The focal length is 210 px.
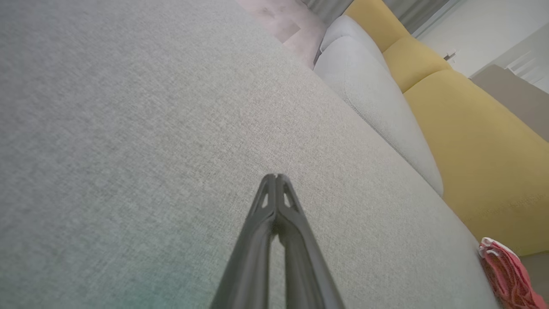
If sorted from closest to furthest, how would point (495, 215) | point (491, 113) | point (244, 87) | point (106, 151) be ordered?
point (106, 151) < point (244, 87) < point (495, 215) < point (491, 113)

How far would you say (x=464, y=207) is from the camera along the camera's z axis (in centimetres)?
69.2

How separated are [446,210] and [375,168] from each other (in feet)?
0.914

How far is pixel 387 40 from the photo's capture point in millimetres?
2292

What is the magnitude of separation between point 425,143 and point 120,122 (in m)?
0.998

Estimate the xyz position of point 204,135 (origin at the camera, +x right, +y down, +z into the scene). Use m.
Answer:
(-0.052, -0.021, 0.155)

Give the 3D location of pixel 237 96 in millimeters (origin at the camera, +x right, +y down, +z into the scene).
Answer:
(-35, -63, 196)

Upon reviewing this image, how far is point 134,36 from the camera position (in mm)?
163

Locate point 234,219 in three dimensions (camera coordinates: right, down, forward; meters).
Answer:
(-0.026, 0.037, 0.140)

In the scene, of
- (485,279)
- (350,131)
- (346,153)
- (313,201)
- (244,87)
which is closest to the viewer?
(313,201)

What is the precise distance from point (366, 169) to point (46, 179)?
0.292 meters

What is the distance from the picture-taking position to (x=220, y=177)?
0.482 ft

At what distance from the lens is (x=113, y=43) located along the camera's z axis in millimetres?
148

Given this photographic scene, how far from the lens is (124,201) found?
0.110 meters

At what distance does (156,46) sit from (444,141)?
114.6 cm

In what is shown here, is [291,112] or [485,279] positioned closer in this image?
[291,112]

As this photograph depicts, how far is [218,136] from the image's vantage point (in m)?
0.162

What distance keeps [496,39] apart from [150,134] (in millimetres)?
2416

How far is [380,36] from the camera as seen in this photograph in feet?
7.511

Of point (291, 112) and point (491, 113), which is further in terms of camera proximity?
point (491, 113)

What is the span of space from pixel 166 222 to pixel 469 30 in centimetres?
284.3

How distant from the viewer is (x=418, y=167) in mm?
659
